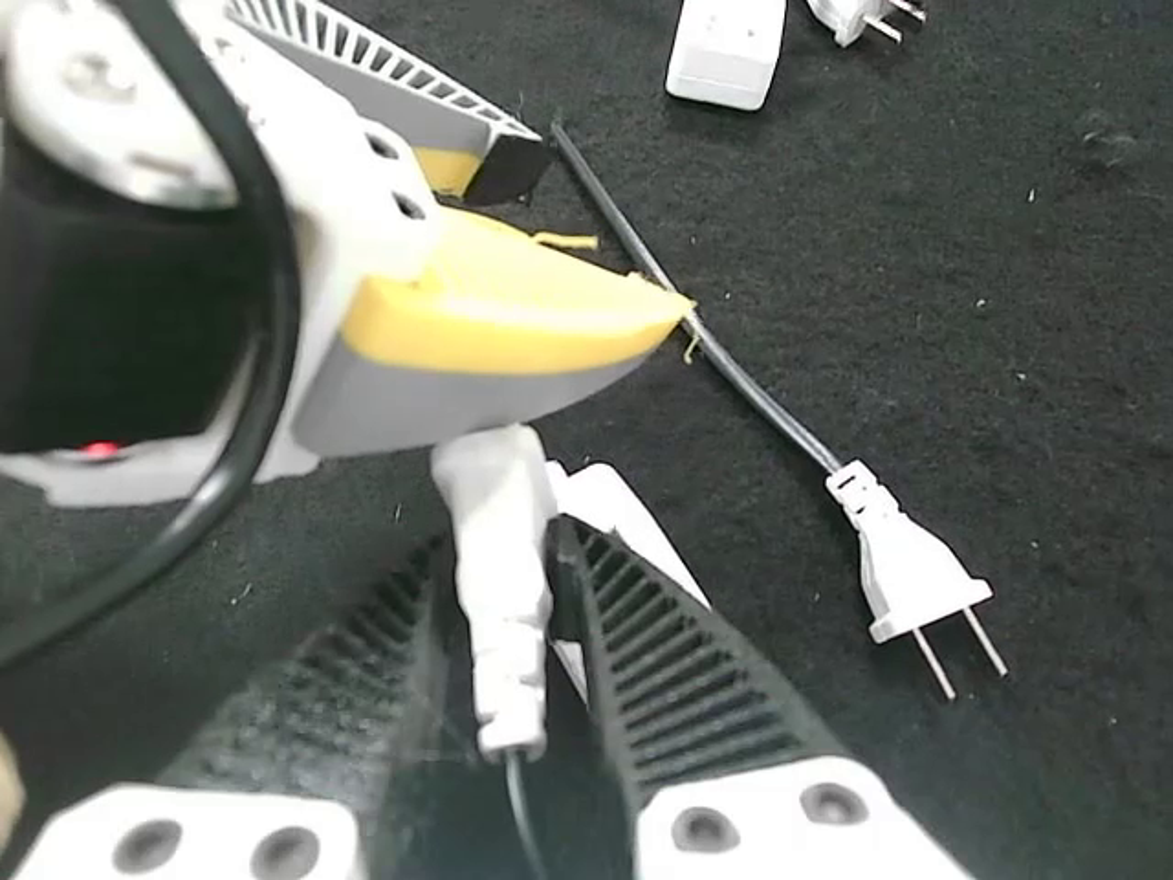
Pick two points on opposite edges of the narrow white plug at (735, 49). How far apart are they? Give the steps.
Real span: about 3.1 cm
Edges: (674, 37), (778, 58)
Span in the image = sqrt((778 - 674)^2 + (58 - 37)^2) = 106 px
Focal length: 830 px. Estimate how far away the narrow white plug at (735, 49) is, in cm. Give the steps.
Distance = focal length * real span / span in the image = 830 * 3.1 / 106 = 24.3 cm
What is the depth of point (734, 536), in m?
0.19
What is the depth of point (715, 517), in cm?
19.3
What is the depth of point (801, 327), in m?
0.22
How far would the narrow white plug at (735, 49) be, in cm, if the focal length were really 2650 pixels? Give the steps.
Distance = focal length * real span / span in the image = 2650 * 3.1 / 106 = 77.5 cm
